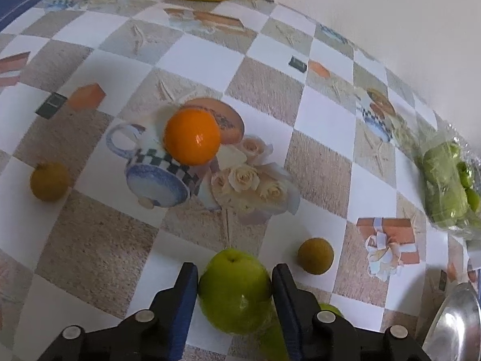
Q1. Is a finger opening of 50 mm wide enough for the orange at pixel (192, 133)? Answer yes or no.
A1. yes

Q2. As the camera sees it, how much left or right, up or down, and forward or back does the orange at pixel (192, 133) need to travel to get to the green apple at pixel (235, 289)? Roughly is fine.
A2. 24 mm right, 79 mm down, 31 mm back

